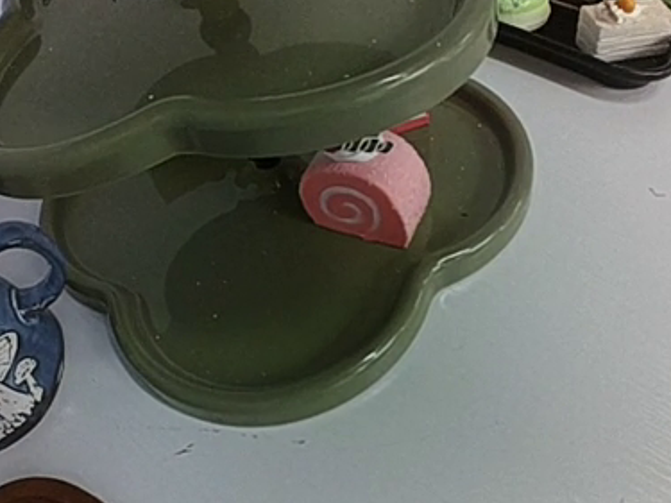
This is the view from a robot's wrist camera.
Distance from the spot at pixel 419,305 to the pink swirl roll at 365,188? 5.9 centimeters
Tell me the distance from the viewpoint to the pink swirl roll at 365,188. 28.1 centimeters
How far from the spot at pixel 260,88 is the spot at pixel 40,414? 19.9 centimeters
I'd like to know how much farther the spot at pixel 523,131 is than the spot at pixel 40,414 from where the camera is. 5.2 centimeters
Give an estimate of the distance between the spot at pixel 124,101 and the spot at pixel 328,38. 7.4 centimeters
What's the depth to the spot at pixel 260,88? 19.1 centimeters
